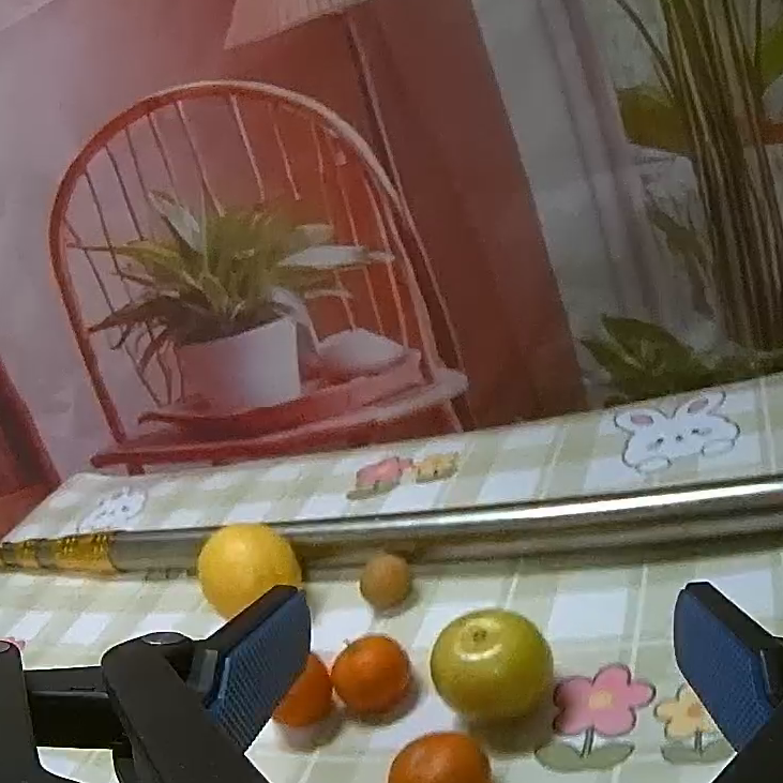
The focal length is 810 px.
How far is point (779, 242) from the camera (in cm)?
64.8
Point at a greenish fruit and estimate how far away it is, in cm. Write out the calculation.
Pixel: (491, 666)
Endpoints: (436, 691), (549, 645)
Span in pixels = √((549 - 436)² + (691 - 645)²) = 122 px
Actual span ≈ 4.6 cm
Depth = focal length × actual span / span in pixels = 810 × 4.6 / 122 = 30.5 cm
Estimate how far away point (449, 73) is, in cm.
63.1
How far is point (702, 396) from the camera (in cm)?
51.2
